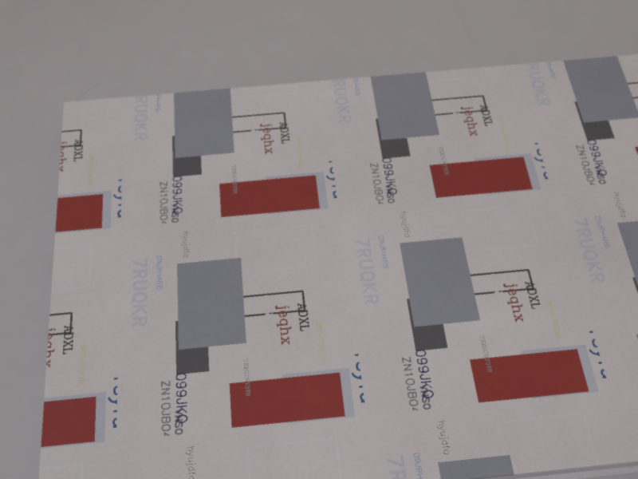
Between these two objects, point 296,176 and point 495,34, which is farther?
point 495,34

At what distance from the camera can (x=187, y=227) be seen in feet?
0.73

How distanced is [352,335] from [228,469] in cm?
4.3

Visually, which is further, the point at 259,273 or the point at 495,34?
the point at 495,34

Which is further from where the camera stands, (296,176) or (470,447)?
(296,176)

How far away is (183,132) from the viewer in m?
0.24

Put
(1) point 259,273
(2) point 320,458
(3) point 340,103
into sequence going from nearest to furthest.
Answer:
(2) point 320,458 → (1) point 259,273 → (3) point 340,103

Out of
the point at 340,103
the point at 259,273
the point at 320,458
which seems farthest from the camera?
the point at 340,103

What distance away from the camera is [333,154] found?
0.23 metres

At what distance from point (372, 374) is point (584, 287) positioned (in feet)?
0.19

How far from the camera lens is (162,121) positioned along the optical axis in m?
0.24

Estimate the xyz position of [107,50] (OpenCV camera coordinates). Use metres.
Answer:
(-0.067, -0.060, 0.270)

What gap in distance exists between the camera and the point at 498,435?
0.19 m

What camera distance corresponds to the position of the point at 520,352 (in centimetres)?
20.4

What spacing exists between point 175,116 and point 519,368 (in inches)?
4.60

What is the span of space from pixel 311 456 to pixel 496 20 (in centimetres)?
15.8

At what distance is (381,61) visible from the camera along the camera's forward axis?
0.27 metres

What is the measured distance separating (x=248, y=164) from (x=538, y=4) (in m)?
0.12

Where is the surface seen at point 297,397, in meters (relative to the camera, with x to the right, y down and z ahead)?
(-0.005, 0.037, 0.199)

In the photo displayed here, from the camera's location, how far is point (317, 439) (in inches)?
7.62

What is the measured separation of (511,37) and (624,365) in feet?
0.39

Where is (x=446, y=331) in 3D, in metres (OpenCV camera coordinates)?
(0.031, 0.022, 0.207)

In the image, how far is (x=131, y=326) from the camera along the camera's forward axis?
8.21 inches
